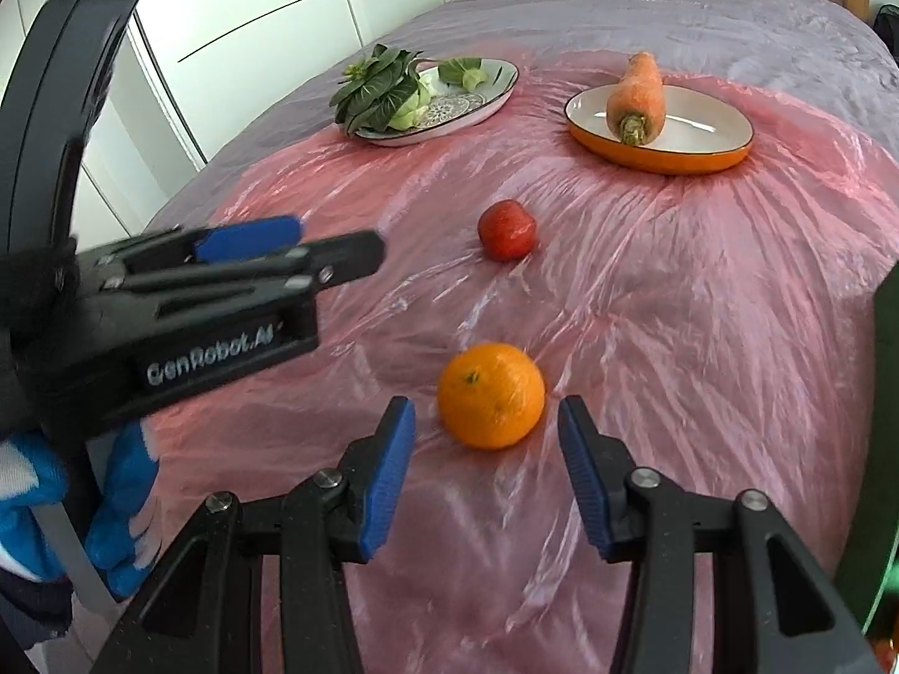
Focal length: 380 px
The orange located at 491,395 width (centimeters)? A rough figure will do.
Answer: 4 centimeters.
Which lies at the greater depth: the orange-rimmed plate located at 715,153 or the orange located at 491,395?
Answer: The orange-rimmed plate.
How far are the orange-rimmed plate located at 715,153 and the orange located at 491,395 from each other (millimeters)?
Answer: 231 millimeters.
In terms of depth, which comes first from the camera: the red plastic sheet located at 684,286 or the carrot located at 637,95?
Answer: The red plastic sheet.
